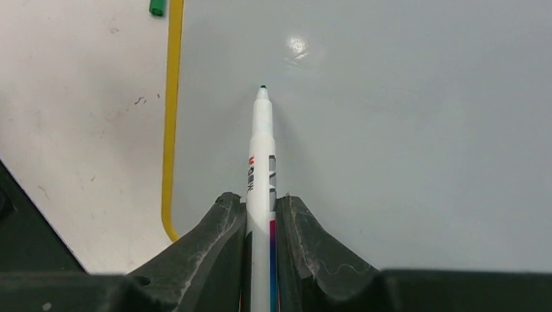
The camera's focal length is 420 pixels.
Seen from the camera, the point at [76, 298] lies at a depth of 31 mm.
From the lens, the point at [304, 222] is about 110 mm away.
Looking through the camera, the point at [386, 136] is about 184 mm away.
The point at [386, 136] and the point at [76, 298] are 167 mm apart.
